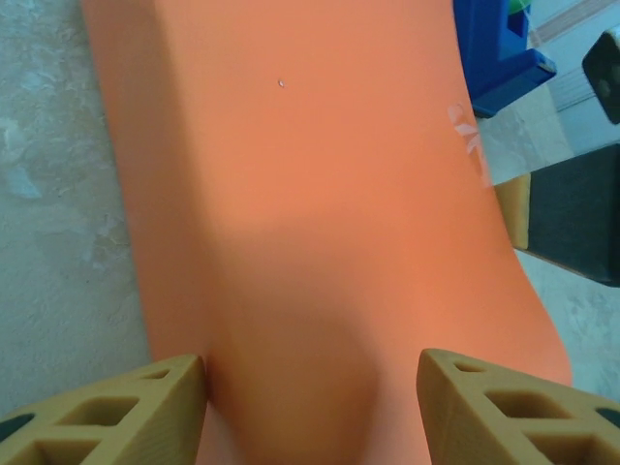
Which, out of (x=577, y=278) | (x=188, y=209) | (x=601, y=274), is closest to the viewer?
(x=188, y=209)

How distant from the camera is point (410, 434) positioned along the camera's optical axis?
0.356 ft

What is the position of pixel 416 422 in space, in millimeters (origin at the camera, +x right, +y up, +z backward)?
(33, -57, -111)

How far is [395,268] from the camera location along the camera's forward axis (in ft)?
0.407

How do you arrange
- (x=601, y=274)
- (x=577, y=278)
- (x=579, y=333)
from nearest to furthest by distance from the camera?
1. (x=601, y=274)
2. (x=579, y=333)
3. (x=577, y=278)

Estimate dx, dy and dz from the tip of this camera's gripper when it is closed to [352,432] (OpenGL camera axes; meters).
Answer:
(0.011, -0.018, -0.003)

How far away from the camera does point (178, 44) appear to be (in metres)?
0.099

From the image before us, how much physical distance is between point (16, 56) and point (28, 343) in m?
0.099

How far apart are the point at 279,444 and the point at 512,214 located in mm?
148

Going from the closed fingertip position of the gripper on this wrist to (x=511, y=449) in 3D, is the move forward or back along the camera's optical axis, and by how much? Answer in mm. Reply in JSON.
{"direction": "back", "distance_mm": 40}

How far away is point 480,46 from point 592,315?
31.8cm

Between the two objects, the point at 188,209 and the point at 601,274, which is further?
the point at 601,274

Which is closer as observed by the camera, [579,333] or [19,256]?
[19,256]

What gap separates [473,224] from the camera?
0.523 ft

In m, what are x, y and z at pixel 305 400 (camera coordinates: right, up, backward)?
(0.000, -0.041, -0.092)

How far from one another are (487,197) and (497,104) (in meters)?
0.207

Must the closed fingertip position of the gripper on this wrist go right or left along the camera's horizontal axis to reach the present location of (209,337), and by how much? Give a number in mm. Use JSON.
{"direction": "left", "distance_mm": 25}

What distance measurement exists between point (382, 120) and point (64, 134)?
11.6cm

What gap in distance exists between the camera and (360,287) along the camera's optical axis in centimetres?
11.3

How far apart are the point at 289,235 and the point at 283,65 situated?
0.179 ft

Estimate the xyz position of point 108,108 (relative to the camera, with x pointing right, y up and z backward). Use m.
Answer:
(-0.074, 0.046, -0.140)

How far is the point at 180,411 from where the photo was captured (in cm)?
7.7

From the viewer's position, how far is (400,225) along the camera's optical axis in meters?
0.131

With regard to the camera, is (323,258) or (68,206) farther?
(68,206)

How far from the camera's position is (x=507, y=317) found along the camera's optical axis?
0.154 meters

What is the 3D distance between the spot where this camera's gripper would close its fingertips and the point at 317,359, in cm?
0.4

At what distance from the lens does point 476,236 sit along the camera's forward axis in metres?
0.158
